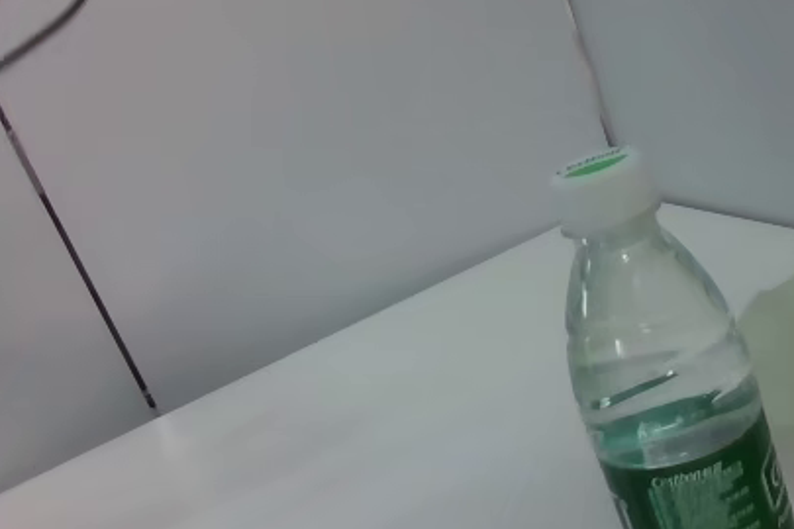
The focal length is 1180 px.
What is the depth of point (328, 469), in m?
0.672
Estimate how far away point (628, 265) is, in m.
0.375
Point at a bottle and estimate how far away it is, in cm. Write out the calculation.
Position in the image: (687, 428)
Edge pixels: (586, 430), (755, 379)
Apparent size = √((755 - 586)² + (430 - 379)²) = 177 px
Actual size ≈ 5.8 cm
Distance from the camera = focal length · actual size / apparent size = 1180 · 5.8 / 177 = 38.7 cm
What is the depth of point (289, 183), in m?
0.875
